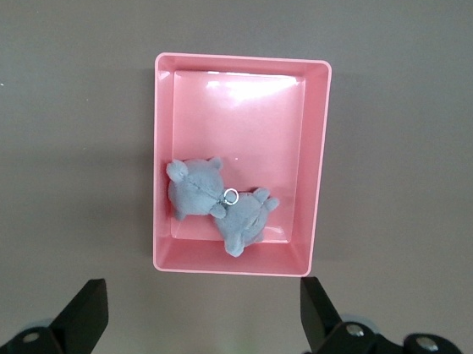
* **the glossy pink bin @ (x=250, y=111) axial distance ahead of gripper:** 0.402 m.
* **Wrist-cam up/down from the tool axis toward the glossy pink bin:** Up.
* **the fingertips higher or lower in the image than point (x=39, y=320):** Higher.
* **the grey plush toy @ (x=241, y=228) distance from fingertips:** 0.355 m.
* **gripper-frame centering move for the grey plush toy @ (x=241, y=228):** Right 0.039 m / down 0.081 m.
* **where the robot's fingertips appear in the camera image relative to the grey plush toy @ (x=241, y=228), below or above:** Below.
